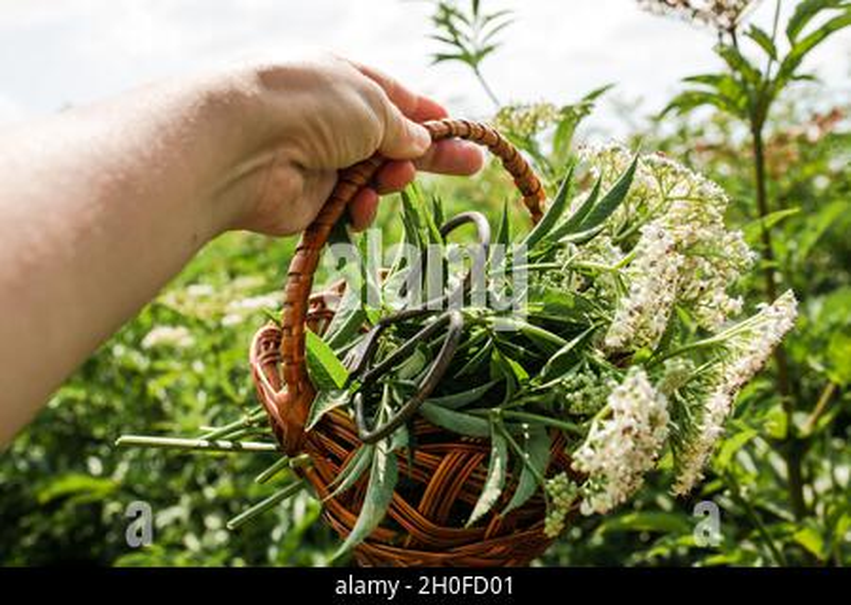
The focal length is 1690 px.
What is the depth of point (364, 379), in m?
1.037
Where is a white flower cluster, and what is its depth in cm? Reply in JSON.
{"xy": [670, 246], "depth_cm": 102.2}
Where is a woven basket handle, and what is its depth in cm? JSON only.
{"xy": [311, 259], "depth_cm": 105.0}
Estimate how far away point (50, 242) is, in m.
0.864
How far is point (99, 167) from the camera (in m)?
0.889
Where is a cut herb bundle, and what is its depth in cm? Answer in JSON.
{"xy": [532, 356], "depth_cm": 107.3}
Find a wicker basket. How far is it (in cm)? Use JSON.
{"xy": [435, 452], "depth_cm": 103.6}
